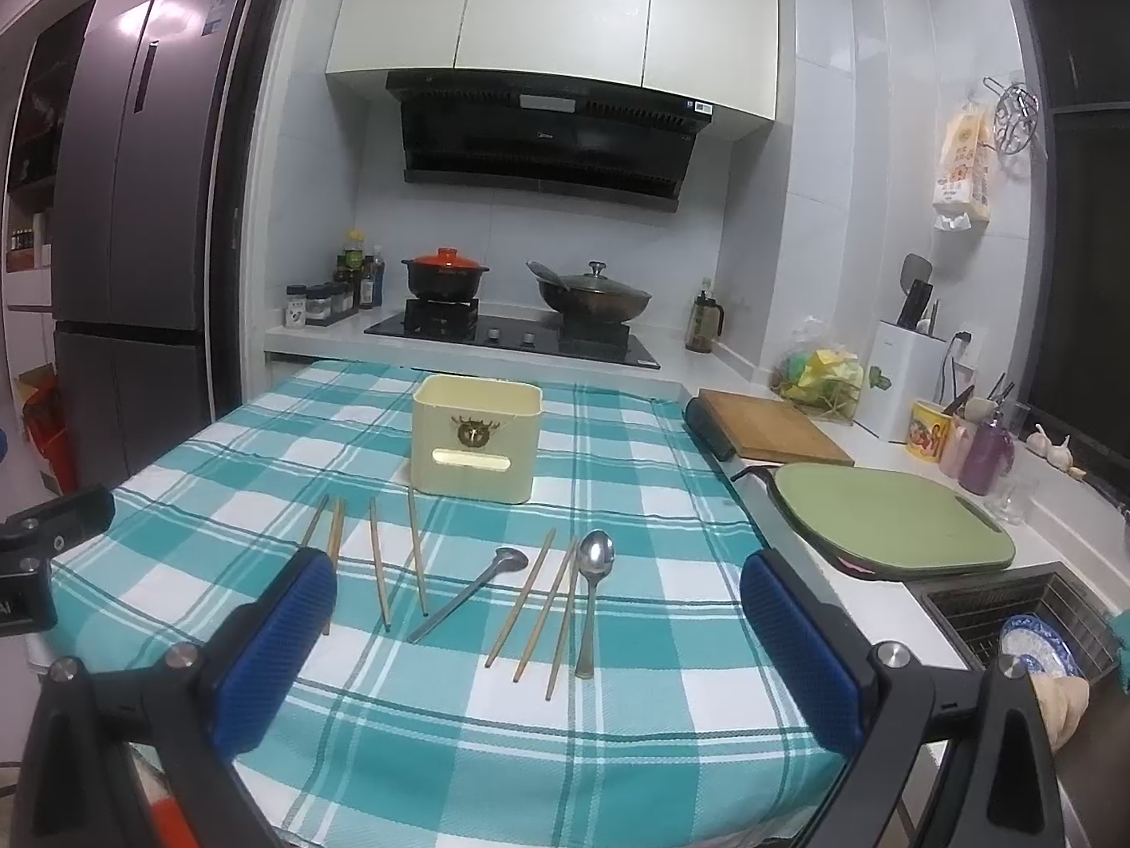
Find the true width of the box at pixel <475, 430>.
15.5cm
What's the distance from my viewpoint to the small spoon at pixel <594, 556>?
50.5cm
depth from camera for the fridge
81.6cm
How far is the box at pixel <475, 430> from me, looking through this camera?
58.9cm
